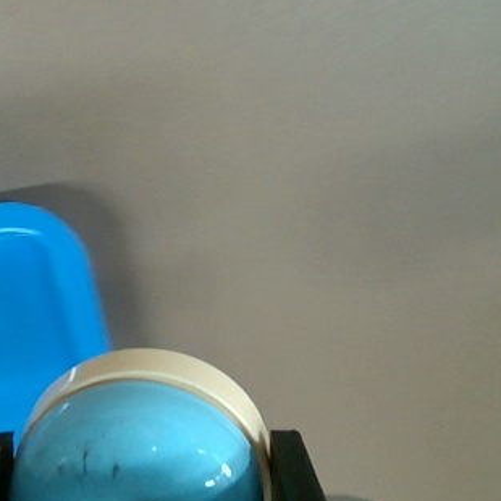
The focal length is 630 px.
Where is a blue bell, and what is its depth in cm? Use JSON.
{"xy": [136, 495], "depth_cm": 12.3}
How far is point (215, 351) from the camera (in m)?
0.350
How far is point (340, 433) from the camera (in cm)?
36.7
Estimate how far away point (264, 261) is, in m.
0.334
